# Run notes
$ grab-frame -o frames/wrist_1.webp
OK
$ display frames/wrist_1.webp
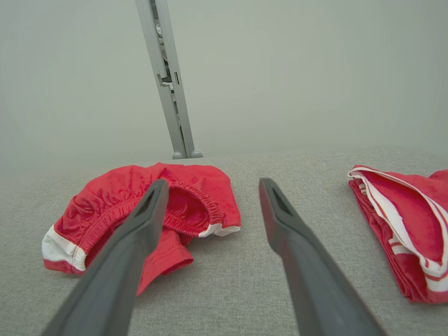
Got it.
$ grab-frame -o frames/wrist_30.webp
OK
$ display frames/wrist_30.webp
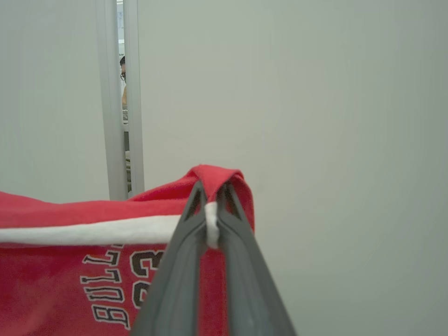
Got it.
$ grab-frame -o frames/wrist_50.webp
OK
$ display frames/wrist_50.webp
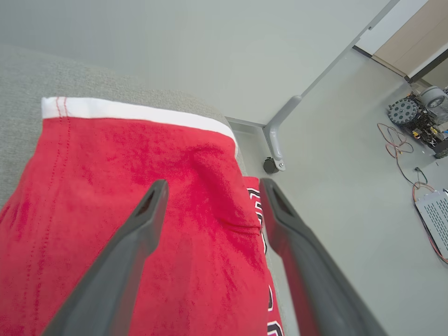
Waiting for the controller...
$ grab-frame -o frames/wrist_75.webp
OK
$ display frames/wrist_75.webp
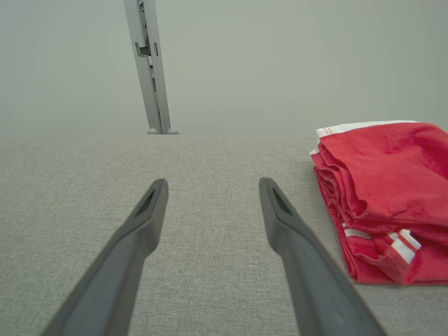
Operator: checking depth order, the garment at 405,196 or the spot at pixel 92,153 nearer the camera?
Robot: the garment at 405,196
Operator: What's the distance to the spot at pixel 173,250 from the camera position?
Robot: 0.226 m
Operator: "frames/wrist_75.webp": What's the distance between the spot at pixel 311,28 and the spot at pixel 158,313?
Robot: 0.709 m
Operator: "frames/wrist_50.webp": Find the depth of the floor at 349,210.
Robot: 1.124 m
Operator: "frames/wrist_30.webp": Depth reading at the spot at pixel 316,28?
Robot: 0.445 m
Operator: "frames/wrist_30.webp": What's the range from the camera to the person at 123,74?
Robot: 0.482 m
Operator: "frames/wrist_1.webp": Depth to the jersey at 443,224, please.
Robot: 0.239 m
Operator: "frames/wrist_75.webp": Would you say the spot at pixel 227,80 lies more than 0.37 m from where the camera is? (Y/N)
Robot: Y
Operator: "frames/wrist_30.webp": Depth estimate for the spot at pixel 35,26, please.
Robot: 0.453 m
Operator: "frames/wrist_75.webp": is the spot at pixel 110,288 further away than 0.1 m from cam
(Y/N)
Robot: N
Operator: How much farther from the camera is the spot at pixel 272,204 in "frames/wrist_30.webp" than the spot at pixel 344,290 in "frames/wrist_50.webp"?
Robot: 0.444 m
